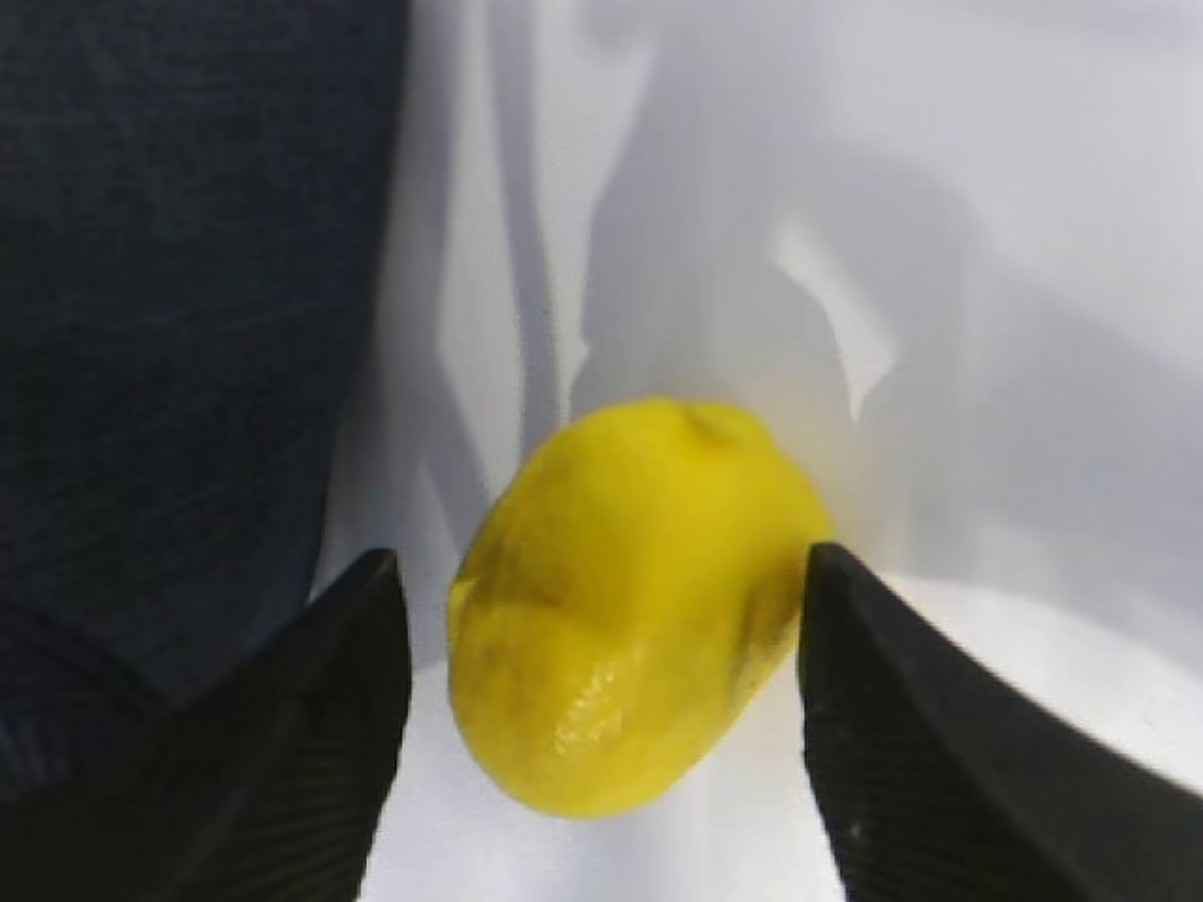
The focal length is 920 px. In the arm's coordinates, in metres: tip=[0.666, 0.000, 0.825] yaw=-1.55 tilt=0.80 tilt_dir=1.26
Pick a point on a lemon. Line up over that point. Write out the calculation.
Lemon: pixel (632, 602)
Going straight down, the gripper lands at: (598, 609)
Error right in the image ≈ 0.003 m
Error up in the image ≈ 0.002 m
Image right, in the arm's axes = (cos(yaw), sin(yaw)) = (cos(-1.55), sin(-1.55)) = (0.021, -1.000)
Image up, in the arm's axes = (-sin(yaw), cos(yaw)) = (1.000, 0.021)
Move = error right · image right + error up · image up = 0.003 · (0.021, -1.000) + 0.002 · (1.000, 0.021) = (0.002, -0.003) m
New position = tip + move = (0.666, 0.000) + (0.002, -0.003) = (0.668, -0.003) m
Distance to move = √(0.002² + (-0.003)²) = 0.004 m
Lined up to begin with (within 0.02 m)? 0.004 < 0.02, so yes
